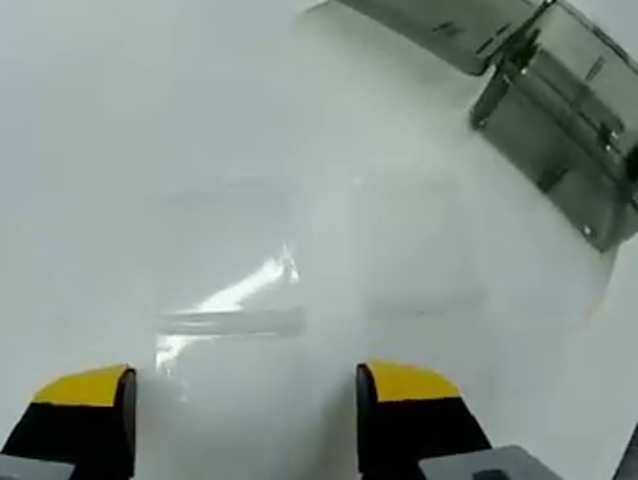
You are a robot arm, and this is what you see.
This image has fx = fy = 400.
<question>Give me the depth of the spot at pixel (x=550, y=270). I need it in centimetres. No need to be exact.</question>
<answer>17 cm.</answer>
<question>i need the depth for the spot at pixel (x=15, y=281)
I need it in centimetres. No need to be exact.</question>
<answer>12 cm.</answer>
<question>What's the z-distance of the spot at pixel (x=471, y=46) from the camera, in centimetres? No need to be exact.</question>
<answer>18 cm.</answer>
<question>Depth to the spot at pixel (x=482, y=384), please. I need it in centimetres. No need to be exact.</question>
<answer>14 cm.</answer>
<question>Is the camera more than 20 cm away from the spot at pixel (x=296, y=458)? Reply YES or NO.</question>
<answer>NO.</answer>
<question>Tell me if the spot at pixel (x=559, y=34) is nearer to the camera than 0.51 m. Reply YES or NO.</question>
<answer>YES.</answer>
